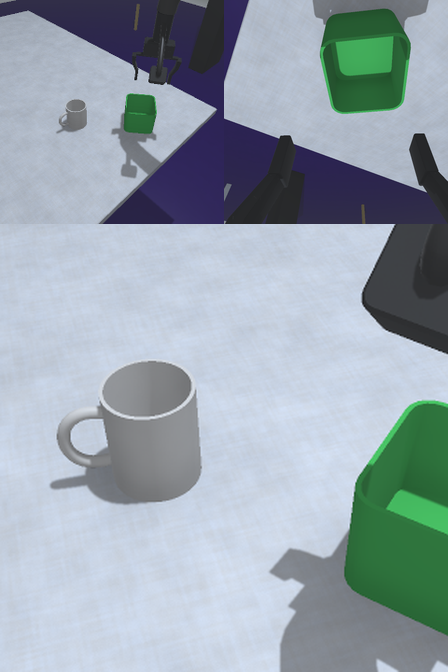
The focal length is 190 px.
Along the camera's viewing axis, how much farther is the bin at [365, 61] than the point at [424, 18]? Round it.
Answer: About 0.05 metres further away.
Could you figure out which of the point at [367, 129] and the point at [348, 103] is farther away?
Answer: The farther one is the point at [367, 129].
Which is further off, the point at [385, 169] or the point at [303, 37]?
Answer: I think the point at [385, 169].
How far does the point at [431, 11] lie from the point of view of this shot? Round it.
Answer: About 0.26 metres.
